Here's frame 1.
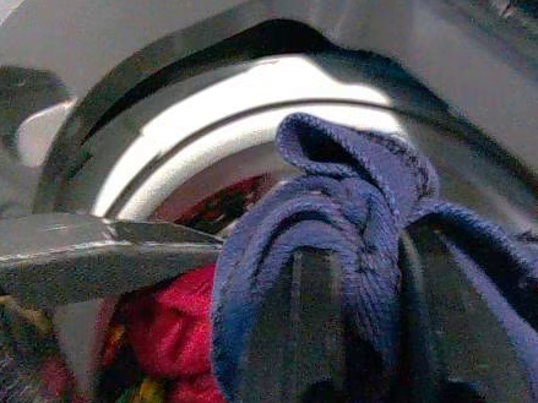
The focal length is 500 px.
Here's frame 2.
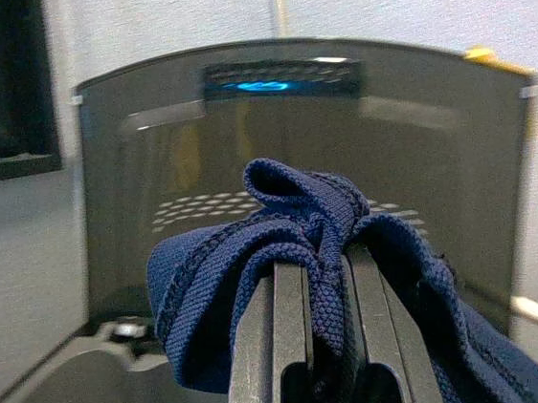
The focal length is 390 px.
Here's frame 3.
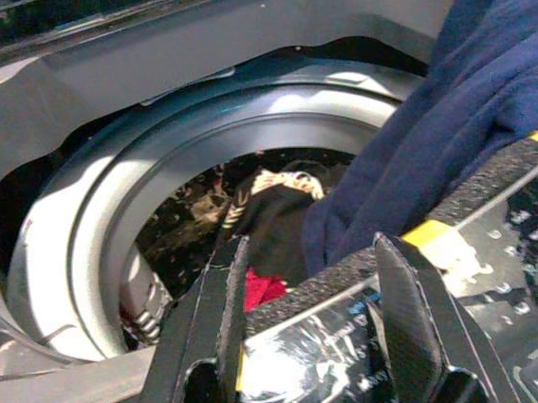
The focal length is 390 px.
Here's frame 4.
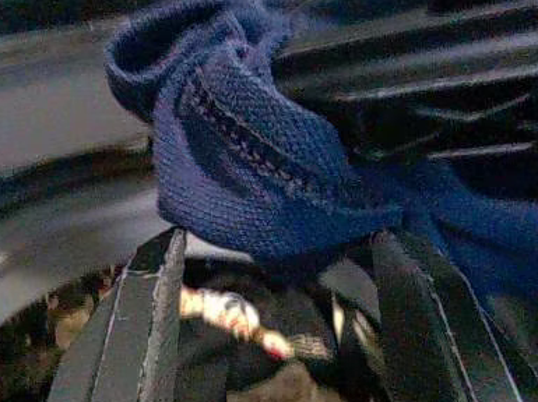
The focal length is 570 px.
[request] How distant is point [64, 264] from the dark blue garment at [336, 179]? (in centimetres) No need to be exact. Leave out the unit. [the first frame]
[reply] 6
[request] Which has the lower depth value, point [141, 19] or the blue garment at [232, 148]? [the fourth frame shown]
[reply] blue garment at [232, 148]
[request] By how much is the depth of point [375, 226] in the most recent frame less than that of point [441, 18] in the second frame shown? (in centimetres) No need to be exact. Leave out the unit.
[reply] 37
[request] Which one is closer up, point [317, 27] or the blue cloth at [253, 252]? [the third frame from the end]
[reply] blue cloth at [253, 252]
